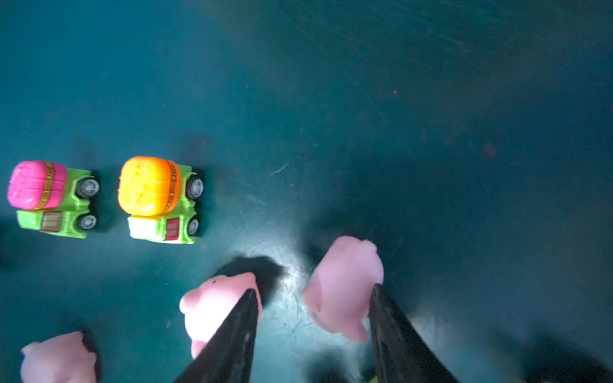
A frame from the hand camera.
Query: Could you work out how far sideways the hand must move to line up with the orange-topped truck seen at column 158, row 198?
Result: Left by 0.078 m.
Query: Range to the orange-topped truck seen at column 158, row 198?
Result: 0.113 m.
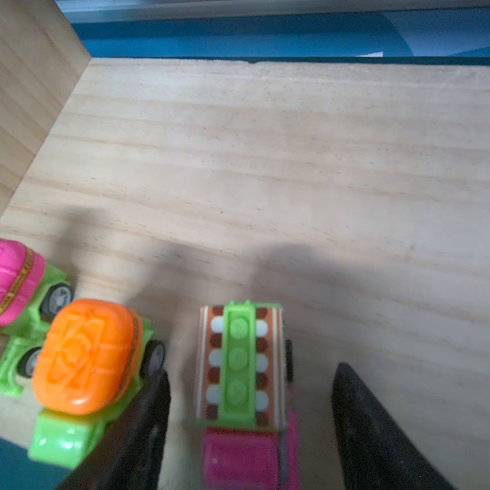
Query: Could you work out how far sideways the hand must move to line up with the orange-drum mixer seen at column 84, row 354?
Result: Left by 0.045 m.
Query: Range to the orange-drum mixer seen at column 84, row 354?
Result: 0.079 m.
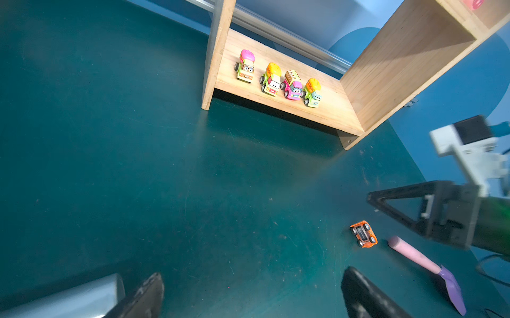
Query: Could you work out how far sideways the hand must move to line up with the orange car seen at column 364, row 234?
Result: Right by 0.214 m.
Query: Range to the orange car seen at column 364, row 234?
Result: 0.334 m.
